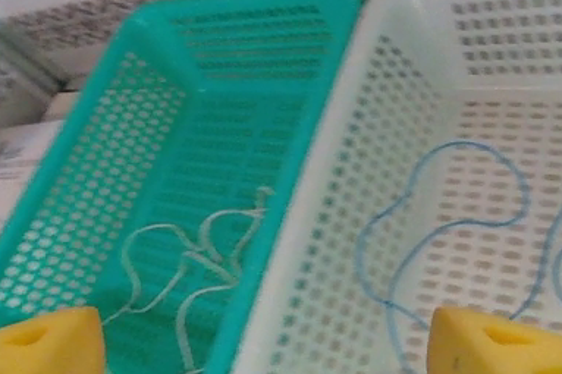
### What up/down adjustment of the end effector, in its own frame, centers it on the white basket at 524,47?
56 mm down

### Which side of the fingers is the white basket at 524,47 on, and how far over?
182 mm to the right

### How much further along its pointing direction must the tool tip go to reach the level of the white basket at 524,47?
311 mm

